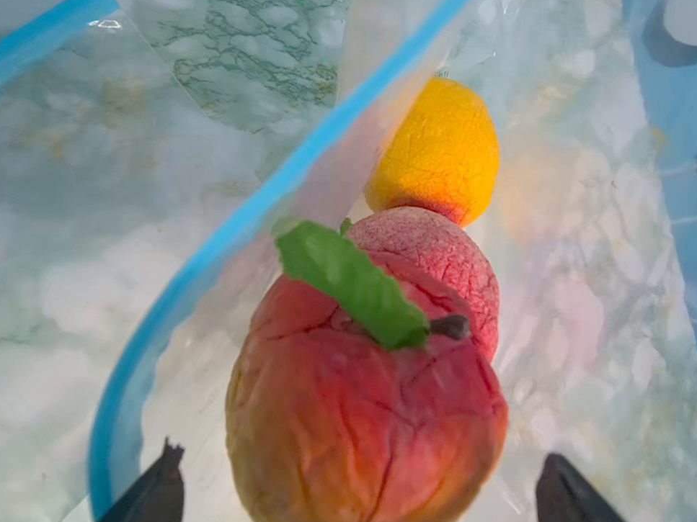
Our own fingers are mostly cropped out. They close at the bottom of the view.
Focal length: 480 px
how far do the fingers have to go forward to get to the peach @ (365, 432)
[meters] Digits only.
0.006
